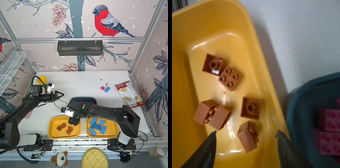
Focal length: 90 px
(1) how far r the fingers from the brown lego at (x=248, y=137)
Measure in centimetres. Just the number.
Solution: 6.1
